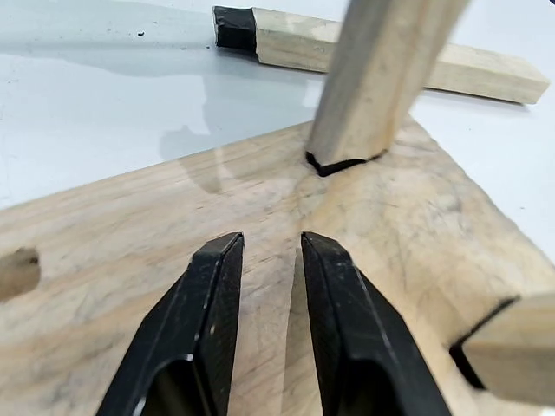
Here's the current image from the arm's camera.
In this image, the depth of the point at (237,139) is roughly 14.3 cm.
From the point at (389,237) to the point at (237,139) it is 9.2 cm.
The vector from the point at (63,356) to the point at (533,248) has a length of 19.4 cm.
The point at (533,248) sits 12.3 cm from the camera.
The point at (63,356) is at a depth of 8.2 cm.
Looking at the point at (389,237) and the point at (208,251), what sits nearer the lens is the point at (208,251).
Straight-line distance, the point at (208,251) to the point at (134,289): 3.9 cm.
